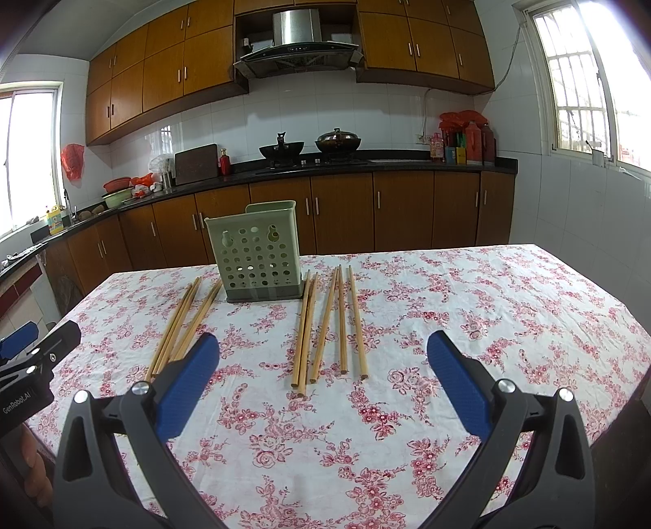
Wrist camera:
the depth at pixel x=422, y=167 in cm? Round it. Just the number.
138
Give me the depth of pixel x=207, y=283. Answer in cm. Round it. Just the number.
44
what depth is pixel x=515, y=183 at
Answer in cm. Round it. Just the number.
139
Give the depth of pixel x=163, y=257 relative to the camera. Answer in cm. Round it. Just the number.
155
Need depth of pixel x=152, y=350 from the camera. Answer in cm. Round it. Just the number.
27
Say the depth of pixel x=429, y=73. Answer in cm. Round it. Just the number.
126
